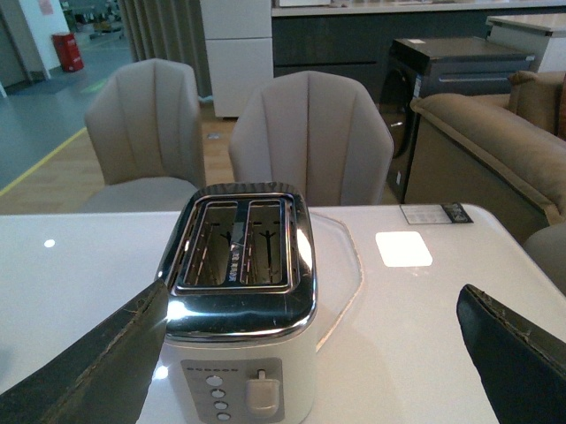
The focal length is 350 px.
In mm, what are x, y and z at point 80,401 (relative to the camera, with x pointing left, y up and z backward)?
(37, -33, -63)

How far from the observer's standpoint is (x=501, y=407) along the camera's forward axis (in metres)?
0.083

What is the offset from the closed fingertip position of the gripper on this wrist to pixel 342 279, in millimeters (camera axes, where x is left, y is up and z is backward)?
(-91, -82, -482)

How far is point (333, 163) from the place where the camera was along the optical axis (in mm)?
1146

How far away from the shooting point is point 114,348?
0.072 meters

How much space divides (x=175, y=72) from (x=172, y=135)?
236 mm

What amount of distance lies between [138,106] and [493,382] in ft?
4.917

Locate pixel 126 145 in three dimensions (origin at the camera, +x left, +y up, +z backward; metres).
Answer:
(0.640, 0.291, -1.437)

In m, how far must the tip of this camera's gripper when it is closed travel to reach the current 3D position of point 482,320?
0.044

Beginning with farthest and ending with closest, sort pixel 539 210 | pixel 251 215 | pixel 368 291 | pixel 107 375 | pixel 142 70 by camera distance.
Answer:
pixel 142 70
pixel 539 210
pixel 368 291
pixel 251 215
pixel 107 375

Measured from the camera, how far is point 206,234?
407 millimetres

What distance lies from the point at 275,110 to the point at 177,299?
88.8cm

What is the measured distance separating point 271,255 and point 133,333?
1.288 feet

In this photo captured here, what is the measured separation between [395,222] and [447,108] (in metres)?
1.048

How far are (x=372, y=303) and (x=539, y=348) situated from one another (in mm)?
487

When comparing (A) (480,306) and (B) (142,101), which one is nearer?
(A) (480,306)

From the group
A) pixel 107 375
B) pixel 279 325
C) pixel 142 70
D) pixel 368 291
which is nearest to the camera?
pixel 107 375

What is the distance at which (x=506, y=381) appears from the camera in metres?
0.081

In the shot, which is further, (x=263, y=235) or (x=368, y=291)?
(x=368, y=291)

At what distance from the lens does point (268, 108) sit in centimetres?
108.6

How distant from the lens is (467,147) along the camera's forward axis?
4.346 ft

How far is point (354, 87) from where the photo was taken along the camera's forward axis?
3.562 feet

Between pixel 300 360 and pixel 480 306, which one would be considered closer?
pixel 480 306

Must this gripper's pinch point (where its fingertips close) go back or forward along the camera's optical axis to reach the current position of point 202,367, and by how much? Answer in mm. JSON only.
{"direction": "forward", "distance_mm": 187}

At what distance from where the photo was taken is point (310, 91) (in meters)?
1.102

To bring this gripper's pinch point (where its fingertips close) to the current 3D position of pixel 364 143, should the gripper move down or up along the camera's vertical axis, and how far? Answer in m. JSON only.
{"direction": "up", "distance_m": 0.243}

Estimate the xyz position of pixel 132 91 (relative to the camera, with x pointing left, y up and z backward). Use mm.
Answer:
(583, 483, -1352)
